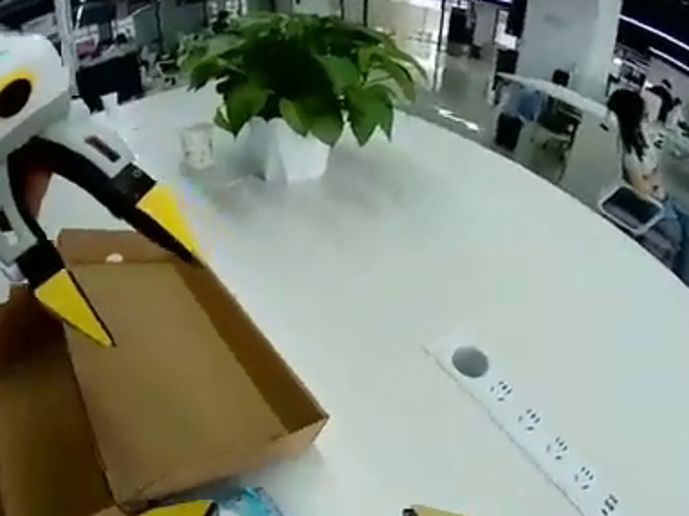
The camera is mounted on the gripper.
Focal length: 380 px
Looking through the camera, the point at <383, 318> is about 40.8 cm away.
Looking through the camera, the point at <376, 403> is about 32.3 cm away.
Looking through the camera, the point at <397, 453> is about 28.3 cm away.
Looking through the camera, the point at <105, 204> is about 19.0 cm away.
